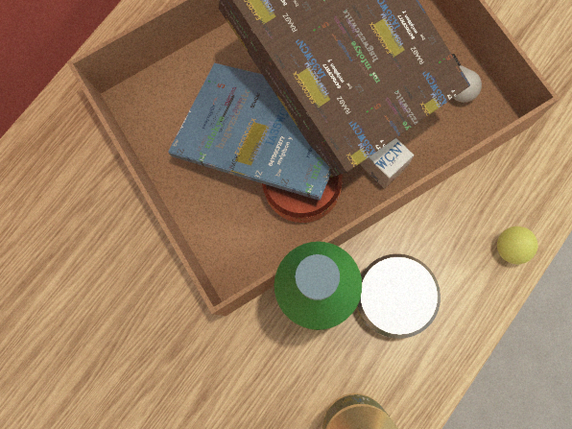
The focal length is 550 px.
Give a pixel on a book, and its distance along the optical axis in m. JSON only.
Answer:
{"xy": [249, 134], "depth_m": 0.575}

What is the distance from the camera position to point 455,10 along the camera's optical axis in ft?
2.01

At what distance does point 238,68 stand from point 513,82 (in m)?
0.31

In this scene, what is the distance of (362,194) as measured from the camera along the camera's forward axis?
1.968 ft

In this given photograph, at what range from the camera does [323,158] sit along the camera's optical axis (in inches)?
21.33

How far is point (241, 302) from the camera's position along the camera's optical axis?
0.56 m

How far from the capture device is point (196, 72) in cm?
64.3

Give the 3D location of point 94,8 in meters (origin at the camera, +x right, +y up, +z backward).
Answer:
(-0.267, 0.288, -0.781)

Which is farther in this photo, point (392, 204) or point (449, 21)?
point (449, 21)

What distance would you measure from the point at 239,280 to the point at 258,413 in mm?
138

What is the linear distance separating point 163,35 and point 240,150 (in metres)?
0.16

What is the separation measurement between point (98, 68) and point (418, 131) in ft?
1.17

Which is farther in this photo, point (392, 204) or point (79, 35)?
point (79, 35)

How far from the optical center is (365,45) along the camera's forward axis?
50.6 cm

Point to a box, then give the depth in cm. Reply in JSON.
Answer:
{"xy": [341, 43], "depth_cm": 50.3}

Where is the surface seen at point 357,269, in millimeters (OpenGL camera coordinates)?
(57, -43, -430)

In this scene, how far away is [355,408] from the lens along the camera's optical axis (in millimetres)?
459

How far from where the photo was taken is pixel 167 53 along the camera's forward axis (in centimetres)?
64.5
